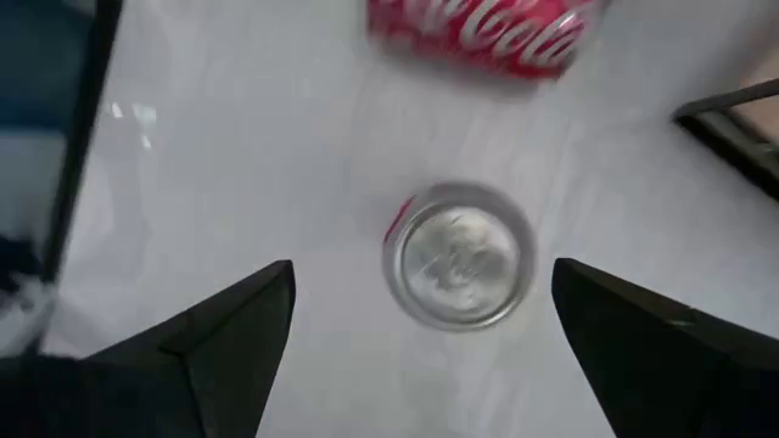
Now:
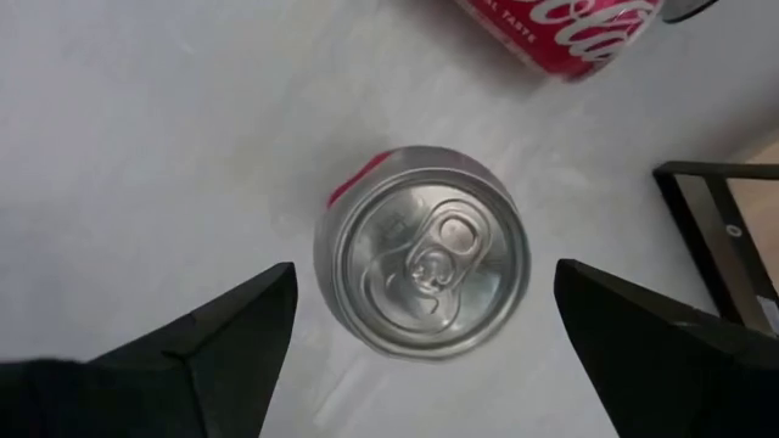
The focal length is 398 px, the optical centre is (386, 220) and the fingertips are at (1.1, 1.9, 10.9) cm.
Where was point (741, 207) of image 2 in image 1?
[763, 126]
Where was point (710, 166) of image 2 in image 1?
[723, 97]
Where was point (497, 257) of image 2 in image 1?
[504, 246]
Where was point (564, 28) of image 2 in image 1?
[526, 49]
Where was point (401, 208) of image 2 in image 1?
[426, 234]
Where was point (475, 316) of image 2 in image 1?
[504, 291]
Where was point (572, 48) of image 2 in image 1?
[538, 61]
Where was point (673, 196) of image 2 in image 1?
[703, 133]
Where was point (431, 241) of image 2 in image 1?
[453, 249]
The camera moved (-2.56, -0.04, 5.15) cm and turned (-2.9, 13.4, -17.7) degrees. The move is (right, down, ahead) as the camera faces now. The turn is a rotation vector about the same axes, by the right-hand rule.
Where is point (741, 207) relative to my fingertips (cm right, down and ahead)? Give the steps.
Match in image 1: (763, 126)
Lens distortion: small
Corrected for the turn = (763, 126) rotated by (2.9, -13.4, 17.7) degrees = (630, 210)
Shift in x = 630 - 741 = -111 px
Pixels from centre = 630 - 386 = 244 px
Depth = (focal length × move right - pixels from centre × move ahead) / shift = (398 × (-2.56) - 244 × 5.15) / (-111) = (-1018.88 - 1256.6) / (-111) = -2275.48 / (-111) = 20.5 cm
Right of the camera ≈ 18.6 cm
Down from the camera ≈ -0.7 cm
From the fingertips = (right, down, depth) - fingertips = (18.6, -0.7, 20.5) - (1.1, 1.9, 10.9) = (17.5, -2.6, 9.6) cm
Is that point where the fingertips would close? no
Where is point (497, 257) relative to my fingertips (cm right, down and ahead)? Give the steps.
Match in image 1: (504, 246)
Lens distortion: small
Corrected for the turn = (504, 246) rotated by (2.9, -13.4, 17.7) degrees = (399, 245)
Shift in x = 399 - 497 = -98 px
Pixels from centre = 399 - 386 = 13 px
Depth = (focal length × move right - pixels from centre × move ahead) / shift = (398 × (-2.56) - 13 × 5.15) / (-98) = (-1018.88 - 66.95) / (-98) = -1085.83 / (-98) = 11.1 cm
Right of the camera = (x - centre x) × depth / focal length = (497 - 386) × 11.1 / 398 = 3.1 cm
Down from the camera = (y - centre y) × depth / focal length = (257 - 220) × 11.1 / 398 = 1.0 cm
From the fingertips = (right, down, depth) - fingertips = (3.1, 1.0, 11.1) - (1.1, 1.9, 10.9) = (2.0, -0.9, 0.2) cm
Is that point where the fingertips would close? maybe
